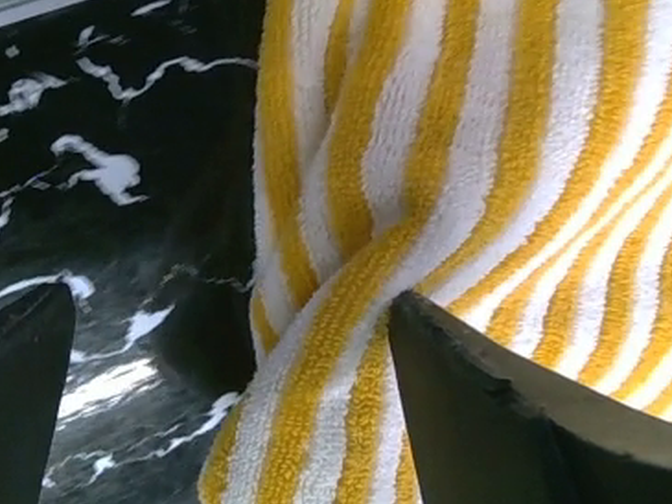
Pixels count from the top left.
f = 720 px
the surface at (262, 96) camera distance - 148 millimetres
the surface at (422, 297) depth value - 148 millimetres
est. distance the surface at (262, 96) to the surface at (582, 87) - 62 millimetres
